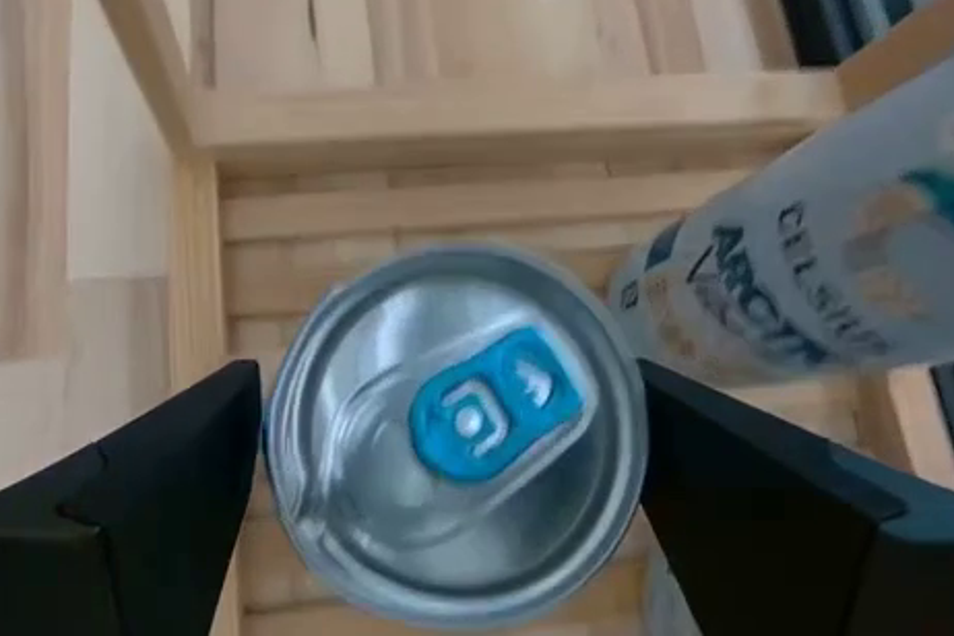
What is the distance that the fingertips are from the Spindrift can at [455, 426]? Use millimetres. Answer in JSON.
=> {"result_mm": 21}
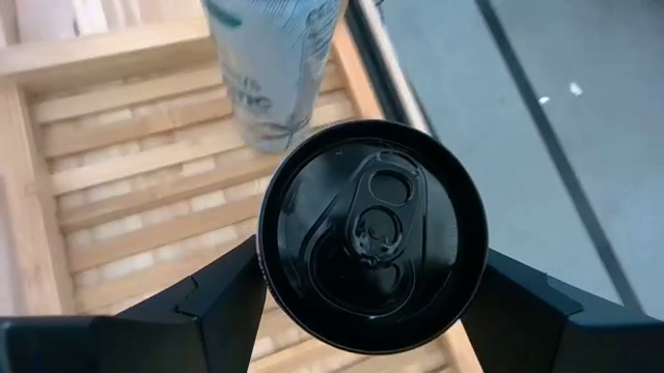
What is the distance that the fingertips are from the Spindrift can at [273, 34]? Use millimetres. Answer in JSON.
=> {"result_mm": 84}
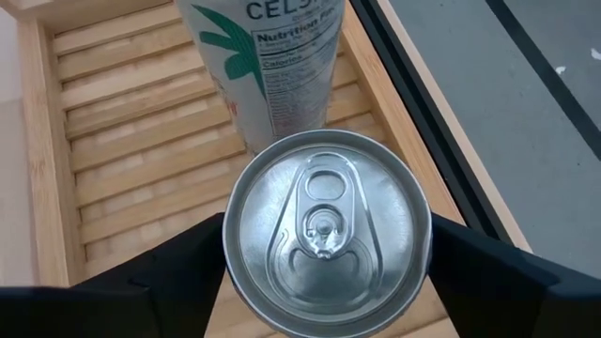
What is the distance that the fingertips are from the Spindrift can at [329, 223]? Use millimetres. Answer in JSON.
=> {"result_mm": 30}
